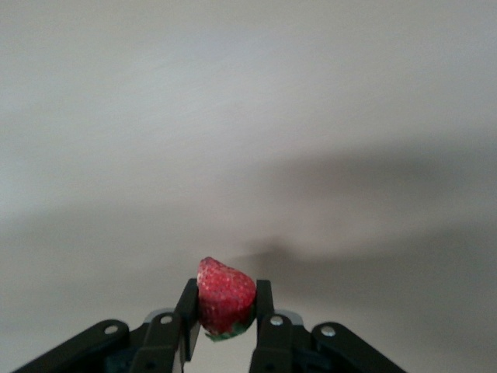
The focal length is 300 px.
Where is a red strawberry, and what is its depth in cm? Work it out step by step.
Position in the image: (227, 291)
Edges: (226, 266), (226, 337)
Apparent size = 337 - 266 = 71 px
Physical size: about 3.1 cm
Distance from the camera = focal length * physical size / apparent size = 300 * 3.1 / 71 = 13.1 cm
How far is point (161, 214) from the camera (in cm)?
20.6
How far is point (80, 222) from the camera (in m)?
0.219
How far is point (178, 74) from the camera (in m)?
0.186
